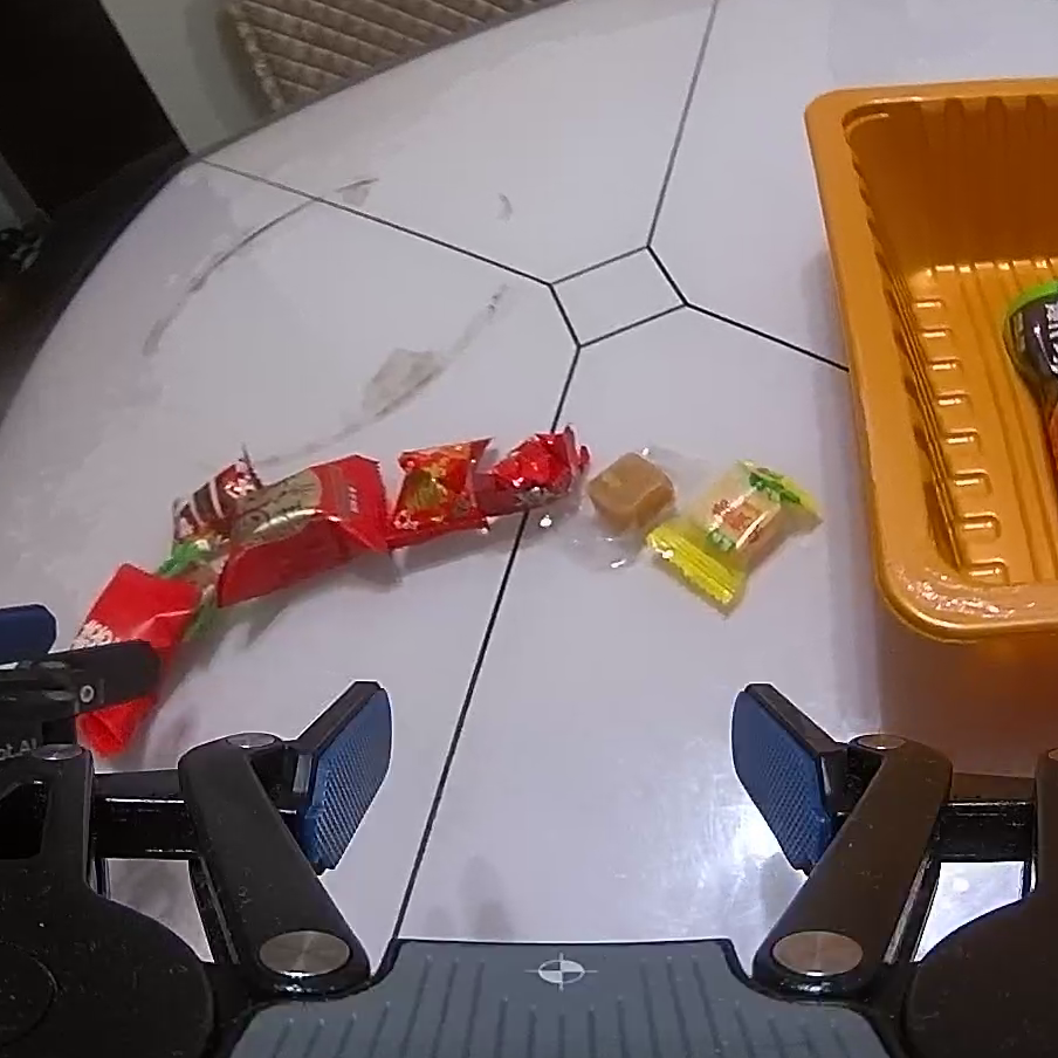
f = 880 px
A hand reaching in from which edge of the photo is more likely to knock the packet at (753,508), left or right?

right

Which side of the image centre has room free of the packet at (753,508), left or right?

left

